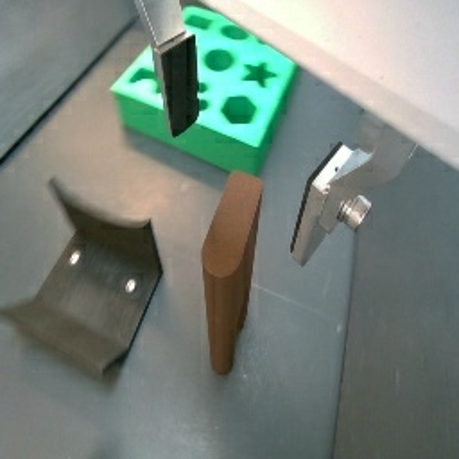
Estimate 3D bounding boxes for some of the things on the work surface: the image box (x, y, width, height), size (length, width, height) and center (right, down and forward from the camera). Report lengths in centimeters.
brown wooden block: [201, 172, 61, 203]; [6.2, 2.7, 15.0]; [0.2, 4.2, 23.1] cm

